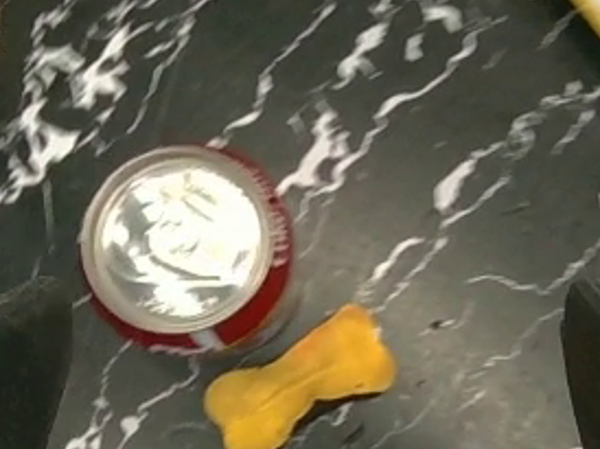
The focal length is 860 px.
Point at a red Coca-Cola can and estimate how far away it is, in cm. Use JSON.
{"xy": [185, 231], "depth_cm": 24.9}
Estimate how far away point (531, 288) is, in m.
0.367
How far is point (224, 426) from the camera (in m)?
0.334
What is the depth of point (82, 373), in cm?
35.1
